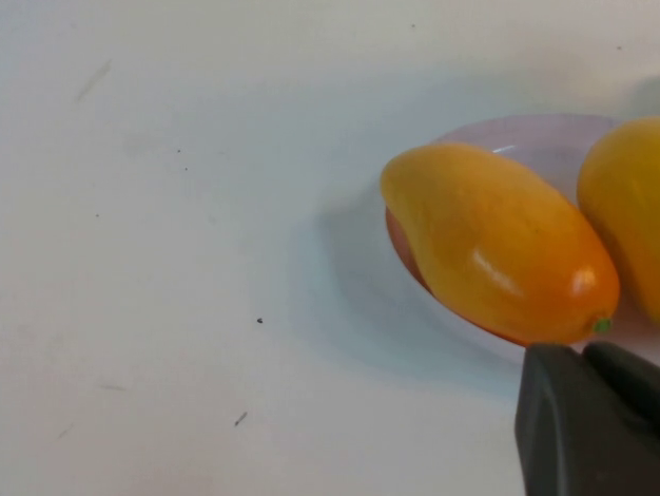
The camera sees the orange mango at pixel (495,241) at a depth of 23.4 centimetres.
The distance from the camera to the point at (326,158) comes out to 37.4 centimetres.
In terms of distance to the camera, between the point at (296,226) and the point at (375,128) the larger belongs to the point at (375,128).
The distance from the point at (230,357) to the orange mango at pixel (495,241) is 11.9 centimetres.
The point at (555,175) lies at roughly 35.2 centimetres from the camera.
